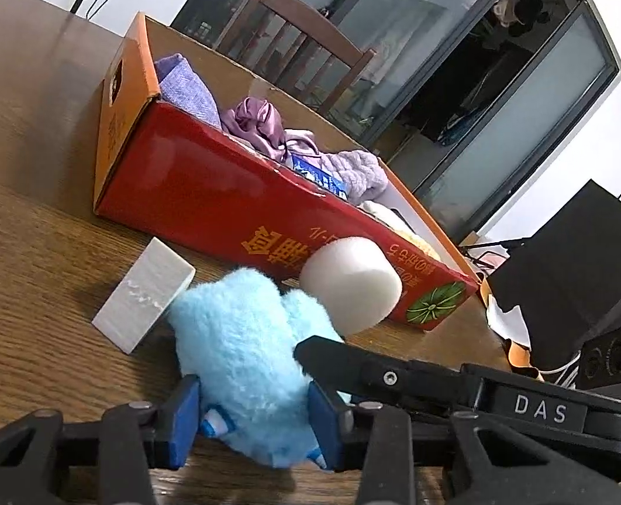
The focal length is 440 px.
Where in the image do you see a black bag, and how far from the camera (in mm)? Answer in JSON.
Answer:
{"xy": [593, 252], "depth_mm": 656}

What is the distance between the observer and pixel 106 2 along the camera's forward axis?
1407 millimetres

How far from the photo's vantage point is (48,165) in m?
0.203

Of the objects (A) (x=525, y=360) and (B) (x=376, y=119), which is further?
(B) (x=376, y=119)

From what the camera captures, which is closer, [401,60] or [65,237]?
[65,237]

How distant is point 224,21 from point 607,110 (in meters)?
2.531

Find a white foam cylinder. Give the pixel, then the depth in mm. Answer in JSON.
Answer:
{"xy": [354, 287], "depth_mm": 252}

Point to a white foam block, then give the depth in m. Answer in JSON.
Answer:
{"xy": [143, 296], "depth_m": 0.158}

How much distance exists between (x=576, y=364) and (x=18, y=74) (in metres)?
0.775

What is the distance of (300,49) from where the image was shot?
122.5 cm

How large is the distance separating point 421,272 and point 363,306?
8.5cm

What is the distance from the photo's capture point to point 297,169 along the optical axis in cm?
37.1

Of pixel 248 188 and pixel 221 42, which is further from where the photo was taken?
pixel 221 42

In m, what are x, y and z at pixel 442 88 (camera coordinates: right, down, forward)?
(1.033, -1.250, 3.081)

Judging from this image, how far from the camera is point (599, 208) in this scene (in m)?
0.682

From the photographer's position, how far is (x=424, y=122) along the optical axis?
3.254 metres

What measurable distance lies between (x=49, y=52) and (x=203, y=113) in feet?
0.523

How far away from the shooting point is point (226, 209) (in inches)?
9.05

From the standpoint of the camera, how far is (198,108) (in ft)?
1.097

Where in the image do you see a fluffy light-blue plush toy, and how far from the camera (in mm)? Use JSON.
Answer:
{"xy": [242, 334], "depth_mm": 146}

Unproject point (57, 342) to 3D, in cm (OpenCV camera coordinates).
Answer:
(-9.1, 3.2, 13.6)
